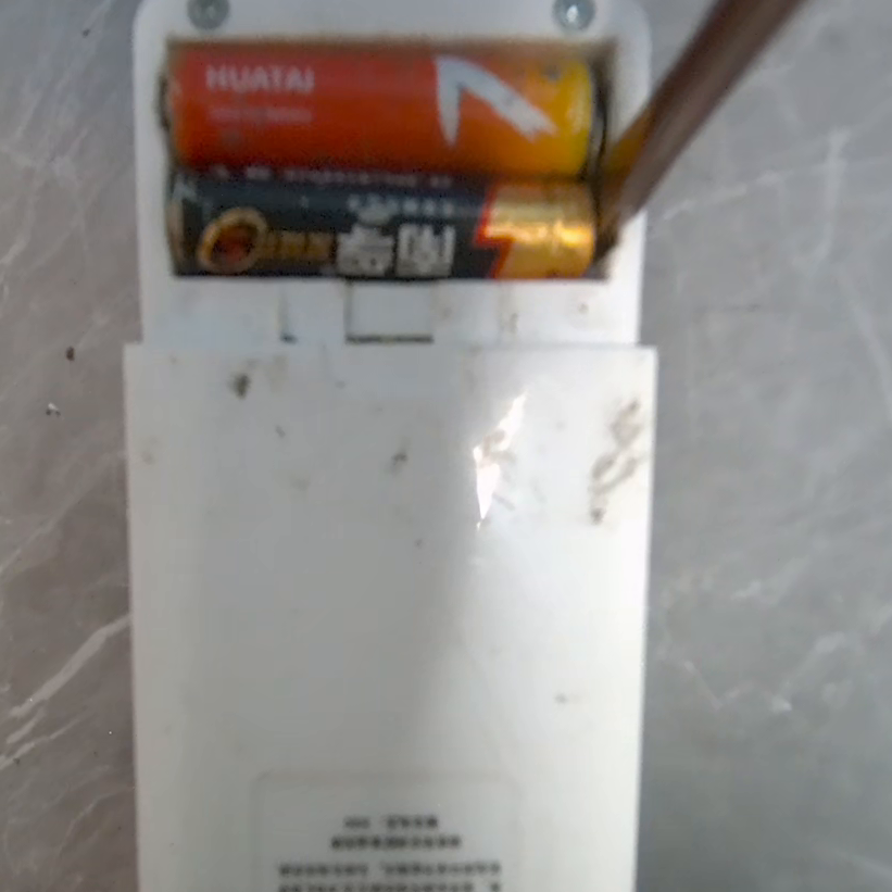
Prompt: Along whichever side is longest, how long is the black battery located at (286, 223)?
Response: The estimate for the length of the black battery located at (286, 223) is 4.3 centimeters.

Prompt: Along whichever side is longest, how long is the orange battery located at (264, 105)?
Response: The estimate for the length of the orange battery located at (264, 105) is 4.4 centimeters.

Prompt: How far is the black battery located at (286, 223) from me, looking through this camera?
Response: The camera is separated from the black battery located at (286, 223) by 7.4 centimeters.

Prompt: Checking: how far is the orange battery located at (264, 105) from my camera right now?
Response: Measured from the camera, the orange battery located at (264, 105) is 7.3 centimeters away.

